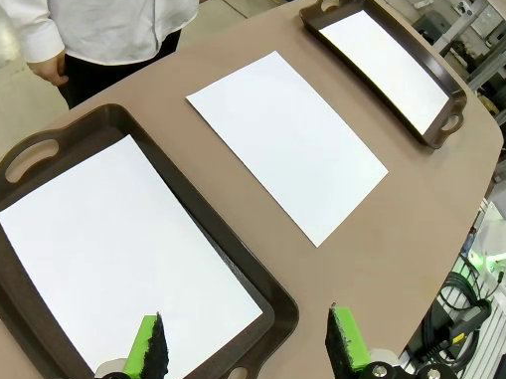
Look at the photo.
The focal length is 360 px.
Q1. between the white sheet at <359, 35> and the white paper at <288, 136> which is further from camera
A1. the white sheet

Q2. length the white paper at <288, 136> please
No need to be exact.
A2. ~29 centimeters

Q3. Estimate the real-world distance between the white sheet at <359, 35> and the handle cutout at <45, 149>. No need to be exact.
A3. ~67 centimeters

